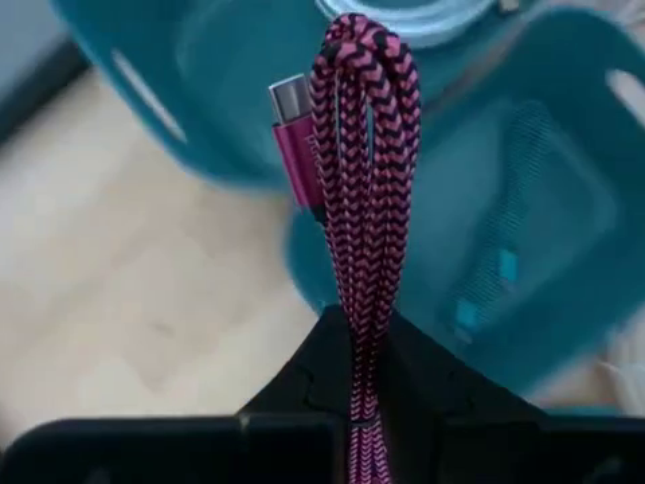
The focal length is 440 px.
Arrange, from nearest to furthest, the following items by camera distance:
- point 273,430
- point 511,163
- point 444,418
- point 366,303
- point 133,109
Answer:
point 273,430 → point 444,418 → point 366,303 → point 133,109 → point 511,163

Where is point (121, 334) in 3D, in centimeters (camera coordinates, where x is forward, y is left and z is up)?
(30.8, 14.4, -6.6)

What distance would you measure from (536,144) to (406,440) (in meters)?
0.263

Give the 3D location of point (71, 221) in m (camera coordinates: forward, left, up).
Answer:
(0.311, 0.182, 0.015)

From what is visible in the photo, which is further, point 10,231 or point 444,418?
point 10,231

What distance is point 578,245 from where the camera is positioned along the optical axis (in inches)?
10.93

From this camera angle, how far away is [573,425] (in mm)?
35

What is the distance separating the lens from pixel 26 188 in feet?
1.032

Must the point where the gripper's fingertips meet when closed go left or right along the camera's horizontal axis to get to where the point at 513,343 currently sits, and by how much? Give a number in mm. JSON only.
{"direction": "right", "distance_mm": 103}

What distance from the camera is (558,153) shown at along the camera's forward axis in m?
0.282

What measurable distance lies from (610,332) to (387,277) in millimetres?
180

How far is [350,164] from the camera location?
85 mm

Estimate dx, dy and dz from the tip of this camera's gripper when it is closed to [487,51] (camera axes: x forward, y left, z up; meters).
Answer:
(0.117, -0.076, 0.119)

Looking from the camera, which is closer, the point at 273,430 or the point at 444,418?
the point at 273,430

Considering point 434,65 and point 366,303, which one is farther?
point 434,65

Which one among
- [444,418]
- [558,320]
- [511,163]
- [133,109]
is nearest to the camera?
[444,418]

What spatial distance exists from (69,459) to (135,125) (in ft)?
1.019

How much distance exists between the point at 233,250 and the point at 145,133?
0.343 ft

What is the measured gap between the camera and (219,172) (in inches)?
7.52

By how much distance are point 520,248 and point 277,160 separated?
16.9cm

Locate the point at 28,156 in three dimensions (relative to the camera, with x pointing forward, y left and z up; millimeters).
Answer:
(314, 215, 63)

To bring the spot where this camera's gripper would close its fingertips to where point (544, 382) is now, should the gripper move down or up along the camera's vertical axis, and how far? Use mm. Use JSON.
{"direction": "down", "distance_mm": 49}

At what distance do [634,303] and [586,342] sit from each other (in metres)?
0.030

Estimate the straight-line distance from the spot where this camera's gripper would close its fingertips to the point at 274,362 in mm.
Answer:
200

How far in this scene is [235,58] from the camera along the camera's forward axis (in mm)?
299

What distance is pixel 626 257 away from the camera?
24.5cm

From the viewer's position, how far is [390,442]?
3.27 inches
